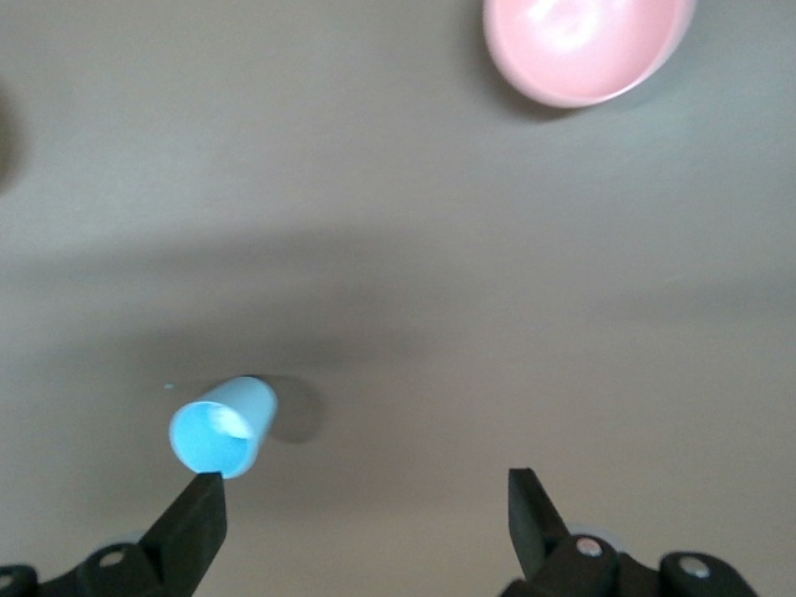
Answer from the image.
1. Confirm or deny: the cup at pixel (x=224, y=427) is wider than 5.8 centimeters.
Yes
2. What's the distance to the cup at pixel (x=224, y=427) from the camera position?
Maybe 18.2 inches.
